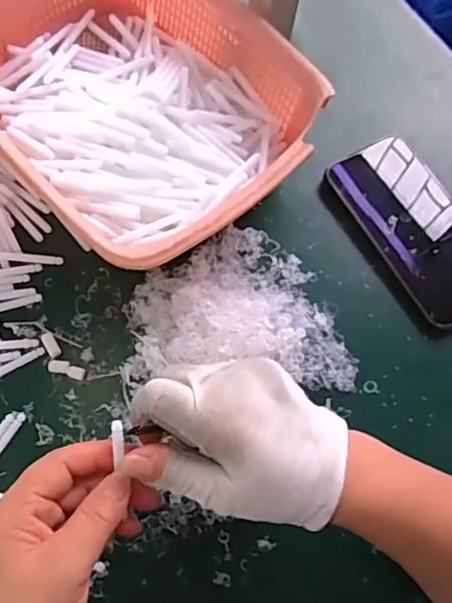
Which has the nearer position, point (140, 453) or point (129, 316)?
point (140, 453)

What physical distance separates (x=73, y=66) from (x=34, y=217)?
14.4 cm

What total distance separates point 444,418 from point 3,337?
335 mm

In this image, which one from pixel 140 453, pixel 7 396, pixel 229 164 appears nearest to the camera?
pixel 140 453

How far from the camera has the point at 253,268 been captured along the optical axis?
0.445m

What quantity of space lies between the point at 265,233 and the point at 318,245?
1.71 inches

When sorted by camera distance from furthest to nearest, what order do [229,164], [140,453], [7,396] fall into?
[229,164] → [7,396] → [140,453]

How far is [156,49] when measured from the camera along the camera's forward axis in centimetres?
49.6

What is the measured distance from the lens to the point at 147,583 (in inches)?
14.12

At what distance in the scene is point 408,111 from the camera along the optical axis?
542 millimetres

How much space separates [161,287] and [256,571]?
21.7 centimetres

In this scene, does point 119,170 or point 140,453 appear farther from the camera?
point 119,170

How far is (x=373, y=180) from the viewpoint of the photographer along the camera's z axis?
46.8cm

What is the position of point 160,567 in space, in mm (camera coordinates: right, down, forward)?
(-46, 184, 362)

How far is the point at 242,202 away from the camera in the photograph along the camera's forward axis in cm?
38.9

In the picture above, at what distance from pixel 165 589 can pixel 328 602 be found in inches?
4.31

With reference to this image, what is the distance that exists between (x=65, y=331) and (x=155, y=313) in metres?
0.072

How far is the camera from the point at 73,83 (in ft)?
1.560

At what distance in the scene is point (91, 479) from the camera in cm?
30.4

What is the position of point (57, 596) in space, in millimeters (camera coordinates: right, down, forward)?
(-83, 145, 252)

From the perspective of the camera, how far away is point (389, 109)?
0.547 m

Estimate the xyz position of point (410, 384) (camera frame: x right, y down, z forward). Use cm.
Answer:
(13.4, 6.4, 42.5)
